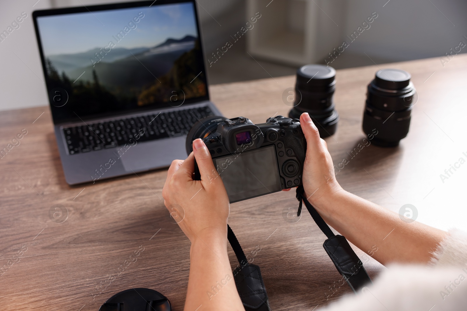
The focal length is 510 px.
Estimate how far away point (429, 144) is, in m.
0.84
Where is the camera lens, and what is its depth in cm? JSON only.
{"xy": [388, 107], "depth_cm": 81.4}
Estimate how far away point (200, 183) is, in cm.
63.7
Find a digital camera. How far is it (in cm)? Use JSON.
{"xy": [253, 154], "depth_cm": 65.8}
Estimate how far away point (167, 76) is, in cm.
88.8
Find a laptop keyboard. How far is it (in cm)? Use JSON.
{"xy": [132, 128], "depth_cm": 85.0}
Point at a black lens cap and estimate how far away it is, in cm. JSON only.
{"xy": [392, 79], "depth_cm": 80.8}
